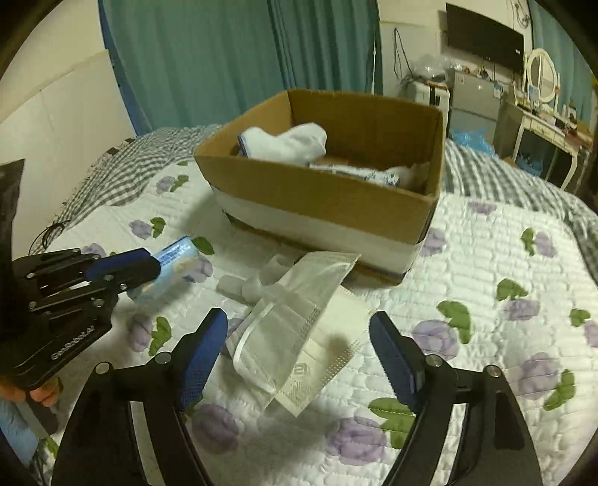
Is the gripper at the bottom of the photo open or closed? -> The gripper is open, with its two jaws spread apart.
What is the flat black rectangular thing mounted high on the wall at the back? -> It looks like a flat-screen television.
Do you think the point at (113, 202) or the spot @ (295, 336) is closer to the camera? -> spot @ (295, 336)
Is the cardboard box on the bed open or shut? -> Open at the top
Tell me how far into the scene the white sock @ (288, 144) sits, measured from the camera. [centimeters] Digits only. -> 23.8
